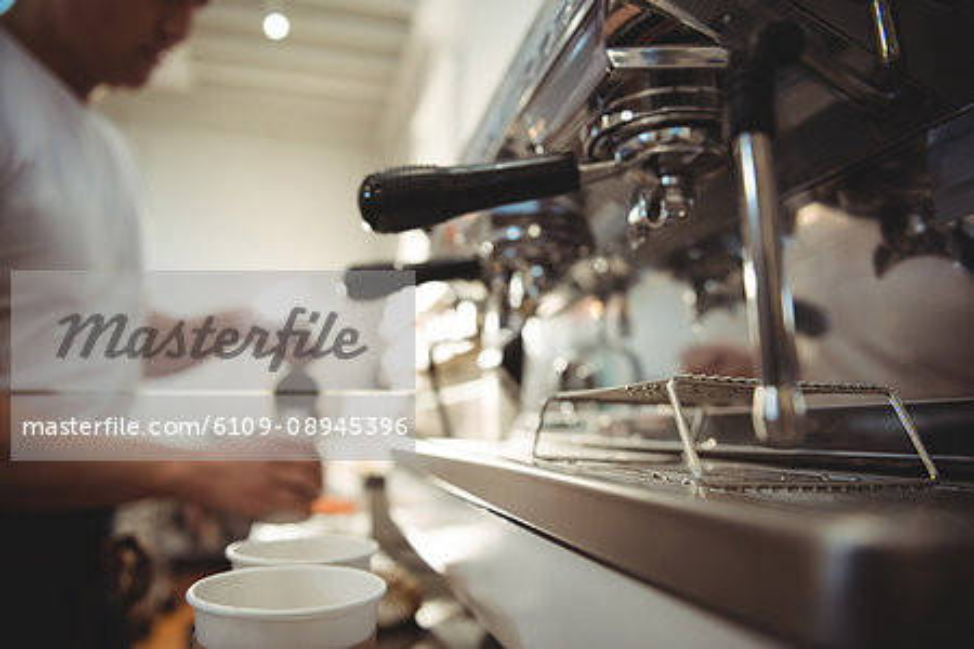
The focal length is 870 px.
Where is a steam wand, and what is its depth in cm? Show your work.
Position in the image: (767, 234)
Endpoints: (758, 35), (775, 442)
Apparent span = √((775 − 758)² + (442 − 35)²) = 407 px
True span ≈ 21.0 cm
Depth = focal length × true span / apparent span = 870 × 21.0 / 407 = 44.9 cm
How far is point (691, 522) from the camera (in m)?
0.418
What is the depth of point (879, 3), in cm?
61.2
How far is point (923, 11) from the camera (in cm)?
62.9
